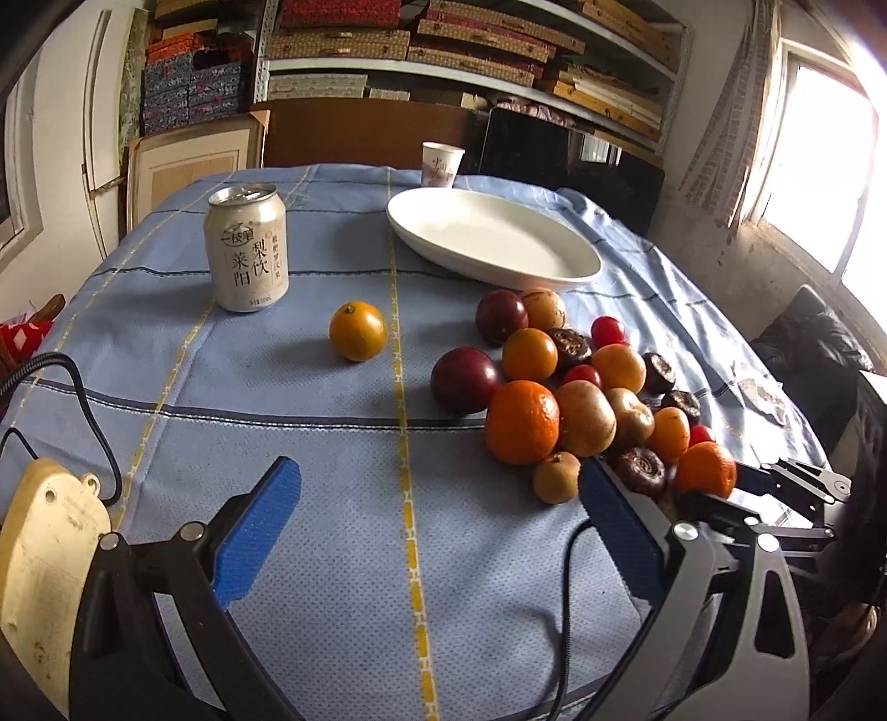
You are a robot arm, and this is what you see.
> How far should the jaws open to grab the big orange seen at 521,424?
I'd estimate 3.8 cm.
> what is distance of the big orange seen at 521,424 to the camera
It's roughly 16.0 cm from the lens.
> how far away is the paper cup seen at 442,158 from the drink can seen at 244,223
I'd say 41.0 cm.
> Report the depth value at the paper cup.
Close to 48.6 cm.
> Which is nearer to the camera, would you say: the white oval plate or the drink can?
The drink can is nearer.
